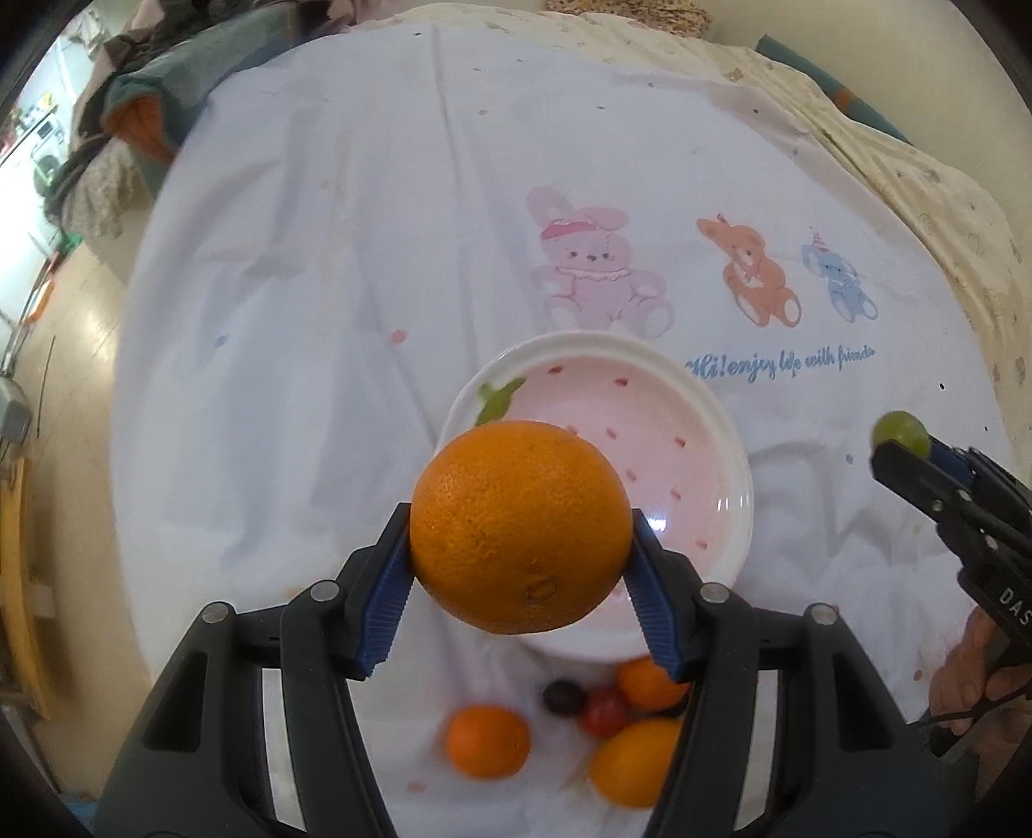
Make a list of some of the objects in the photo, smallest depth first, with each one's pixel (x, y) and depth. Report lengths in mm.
1. red cherry tomato: [605, 713]; 165 mm
2. dark purple grape: [563, 697]; 170 mm
3. pink strawberry plate: [680, 459]; 252 mm

